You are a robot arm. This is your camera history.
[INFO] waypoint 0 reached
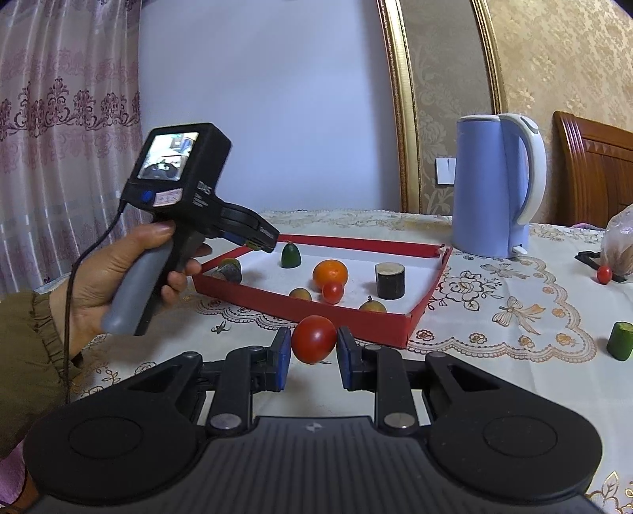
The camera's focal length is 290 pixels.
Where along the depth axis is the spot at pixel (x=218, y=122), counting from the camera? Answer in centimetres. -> 115.3
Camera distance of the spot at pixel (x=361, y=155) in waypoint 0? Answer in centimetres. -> 105.6
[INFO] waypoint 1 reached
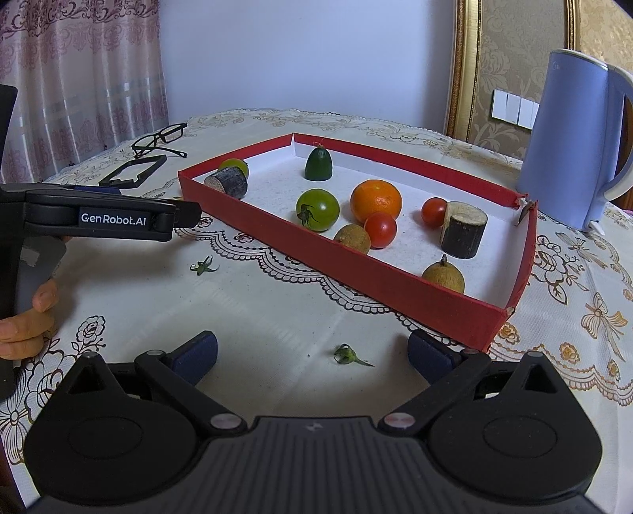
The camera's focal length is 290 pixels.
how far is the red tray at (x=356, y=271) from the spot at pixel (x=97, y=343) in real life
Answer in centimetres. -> 17.3
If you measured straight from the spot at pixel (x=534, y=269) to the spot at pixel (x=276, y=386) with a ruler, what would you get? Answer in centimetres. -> 22.8
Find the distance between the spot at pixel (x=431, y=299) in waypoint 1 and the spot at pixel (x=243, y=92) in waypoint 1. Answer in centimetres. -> 116.2
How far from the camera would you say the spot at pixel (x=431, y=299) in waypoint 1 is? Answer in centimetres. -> 14.7
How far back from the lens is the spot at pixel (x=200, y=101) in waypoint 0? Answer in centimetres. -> 113.4
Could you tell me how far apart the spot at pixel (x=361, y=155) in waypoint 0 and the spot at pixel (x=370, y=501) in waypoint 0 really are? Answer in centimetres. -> 112.8
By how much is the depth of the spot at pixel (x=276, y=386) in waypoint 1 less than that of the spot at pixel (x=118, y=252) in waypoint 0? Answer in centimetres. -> 6.2
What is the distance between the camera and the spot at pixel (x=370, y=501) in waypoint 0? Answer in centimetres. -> 3.6
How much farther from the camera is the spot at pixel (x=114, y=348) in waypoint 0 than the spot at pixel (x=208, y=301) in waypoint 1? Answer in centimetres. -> 10.0
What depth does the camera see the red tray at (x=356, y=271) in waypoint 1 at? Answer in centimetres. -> 17.3
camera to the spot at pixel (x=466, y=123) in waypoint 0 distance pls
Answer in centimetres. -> 39.4
